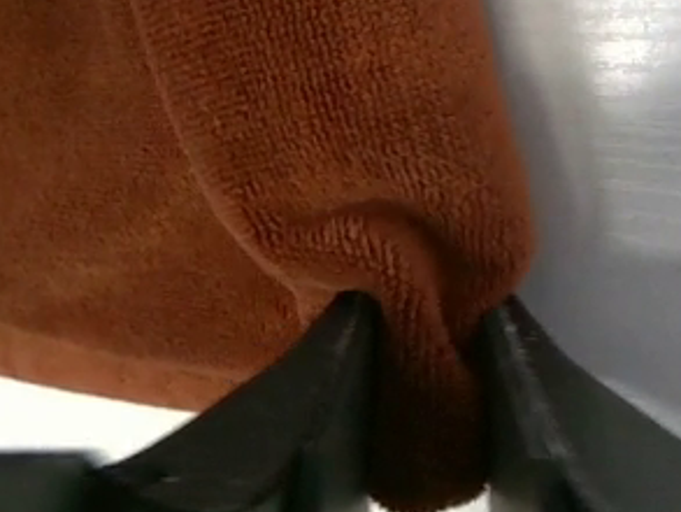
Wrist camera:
**How far back from pixel 626,3 is pixel 591,357 along the optical axis?**
29 mm.

**Depth-wise, which is further back, pixel 317,147 or pixel 219,364?**
Pixel 219,364.

**What depth would a depth sensor at the camera report for pixel 426,329?**
133 mm.

**Pixel 503,168 from pixel 426,329, distance?**
26 mm.

**Using depth, how far is pixel 317,147 from pixel 591,357?**
55 mm.

